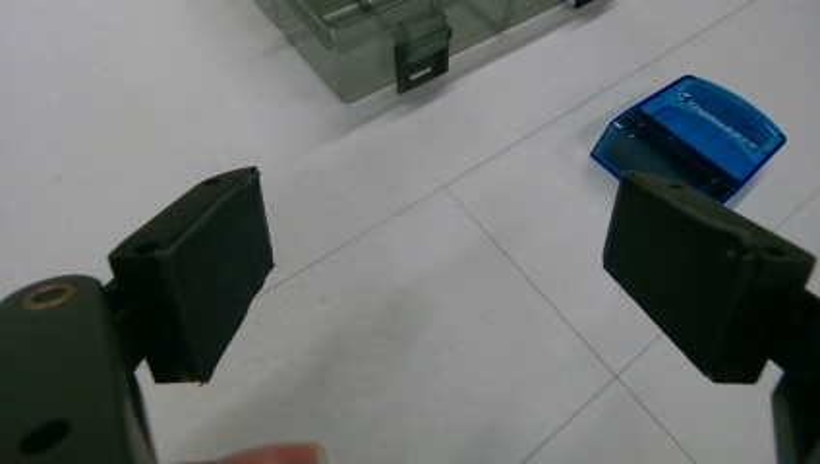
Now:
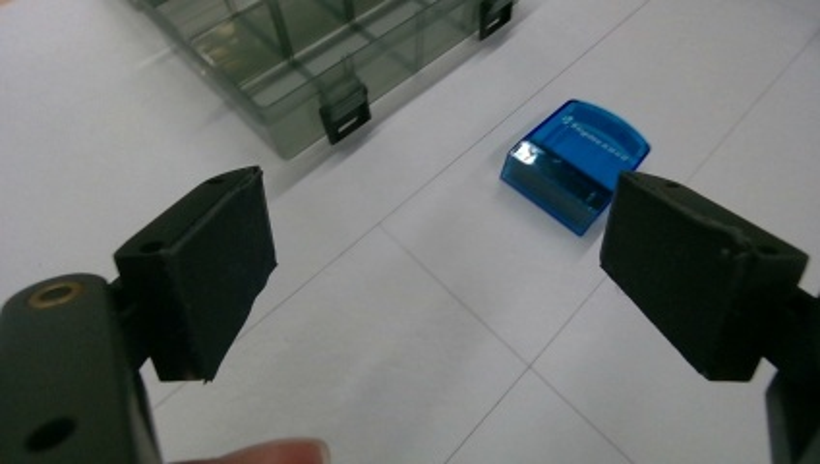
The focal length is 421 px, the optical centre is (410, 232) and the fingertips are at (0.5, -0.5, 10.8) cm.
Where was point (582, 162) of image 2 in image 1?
[698, 145]
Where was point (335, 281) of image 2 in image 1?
[388, 242]
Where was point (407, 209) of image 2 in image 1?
[478, 175]
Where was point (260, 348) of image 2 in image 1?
[290, 306]
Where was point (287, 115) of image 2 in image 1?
[359, 45]
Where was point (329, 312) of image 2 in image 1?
[378, 276]
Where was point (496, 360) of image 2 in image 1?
[574, 362]
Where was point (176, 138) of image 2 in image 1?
[227, 66]
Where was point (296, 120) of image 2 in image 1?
[367, 55]
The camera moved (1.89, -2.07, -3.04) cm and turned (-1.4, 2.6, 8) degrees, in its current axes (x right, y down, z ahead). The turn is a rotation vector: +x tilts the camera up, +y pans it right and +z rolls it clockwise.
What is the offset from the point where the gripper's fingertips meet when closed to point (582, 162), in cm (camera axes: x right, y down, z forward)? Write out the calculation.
Match in image 1: (698, 145)
Lens distortion: small
With the camera's turn undone = (698, 145) rotated by (1.4, -2.6, -8) degrees = (657, 100)
Disparity in x = 657 − 582 = 75 px
Pixels from centre = 657 − 410 = 247 px
Depth = (focal length × move right − pixels from centre × move ahead) ÷ disparity = (421 × 1.89 − 247 × (-3.04)) ÷ 75 = (795.69 − (-750.88)) ÷ 75 = 1546.57 ÷ 75 = 20.6 cm
Right of the camera = (x − centre x) × depth ÷ focal length = (582 − 410) × 20.6 ÷ 421 = 8.4 cm
Down from the camera = (y − centre y) × depth ÷ focal length = (162 − 232) × 20.6 ÷ 421 = -3.4 cm
From the fingertips = (right, down, depth) − fingertips = (8.4, -3.4, 20.6) − (0.5, -0.5, 10.8) = (7.9, -2.9, 9.8) cm
If I closed now, would that point be between the fingertips? no
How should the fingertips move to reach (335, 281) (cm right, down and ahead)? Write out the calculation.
Match in image 1: (388, 242)
Lens distortion: small
With the camera's turn undone = (388, 242) rotated by (1.4, -2.6, -8) degrees = (370, 236)
Disparity in y = 236 − 281 = -45 px
Pixels from centre = 236 − 232 = 4 px
Depth = (focal length × move down − pixels from centre × move ahead) ÷ disparity = (421 × (-2.07) − 4 × (-3.04)) ÷ (-45) = (-871.47 − (-12.16)) ÷ (-45) = -859.31 ÷ (-45) = 19.1 cm
Right of the camera = (x − centre x) × depth ÷ focal length = (335 − 410) × 19.1 ÷ 421 = -3.4 cm
Down from the camera = (y − centre y) × depth ÷ focal length = (281 − 232) × 19.1 ÷ 421 = 2.2 cm
From the fingertips = (right, down, depth) − fingertips = (-3.4, 2.2, 19.1) − (0.5, -0.5, 10.8) = (-3.9, 2.7, 8.3) cm
If I closed now, would that point be between the fingertips? no
